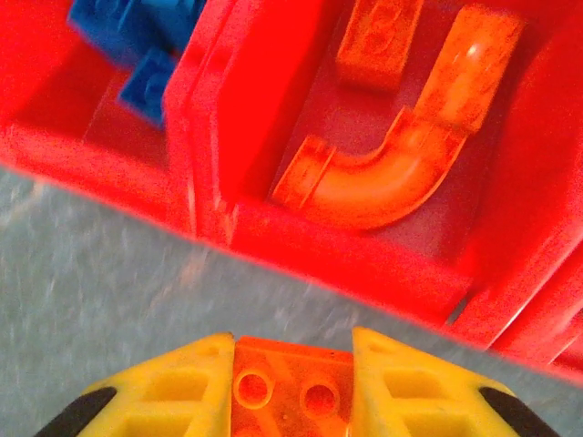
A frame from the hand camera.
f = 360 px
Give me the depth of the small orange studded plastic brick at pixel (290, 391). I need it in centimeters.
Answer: 8.1 centimeters
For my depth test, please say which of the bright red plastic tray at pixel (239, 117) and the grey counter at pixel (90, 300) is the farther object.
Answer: The grey counter
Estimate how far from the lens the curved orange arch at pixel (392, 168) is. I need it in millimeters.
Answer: 161 millimeters
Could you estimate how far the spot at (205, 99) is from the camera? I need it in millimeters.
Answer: 114 millimeters
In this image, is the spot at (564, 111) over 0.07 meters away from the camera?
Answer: Yes
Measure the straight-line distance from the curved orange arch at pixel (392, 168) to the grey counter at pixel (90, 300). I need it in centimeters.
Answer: 16.9 centimeters
